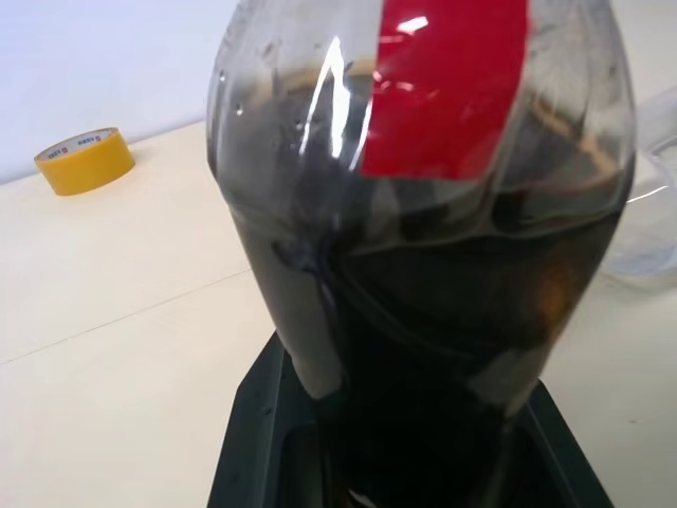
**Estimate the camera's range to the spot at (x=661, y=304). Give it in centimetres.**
about 15.6 cm

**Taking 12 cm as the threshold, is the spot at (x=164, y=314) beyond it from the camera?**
yes

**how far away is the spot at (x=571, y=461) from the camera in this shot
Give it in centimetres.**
about 6.0 cm

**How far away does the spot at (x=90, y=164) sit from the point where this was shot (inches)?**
about 15.4 in

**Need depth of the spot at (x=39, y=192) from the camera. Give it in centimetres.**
about 42.1 cm

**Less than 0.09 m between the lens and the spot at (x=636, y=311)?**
no

